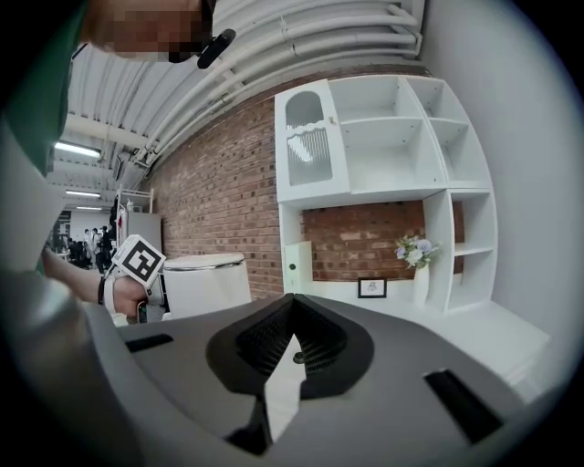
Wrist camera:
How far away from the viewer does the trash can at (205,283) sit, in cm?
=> 16.5 centimeters
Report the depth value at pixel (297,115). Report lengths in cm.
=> 56.6 centimeters
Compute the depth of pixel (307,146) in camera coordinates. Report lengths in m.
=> 0.550 meters
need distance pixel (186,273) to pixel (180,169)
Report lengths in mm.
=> 2192 millimeters
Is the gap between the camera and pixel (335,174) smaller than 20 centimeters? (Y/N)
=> N
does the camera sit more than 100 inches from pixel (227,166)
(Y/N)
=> N
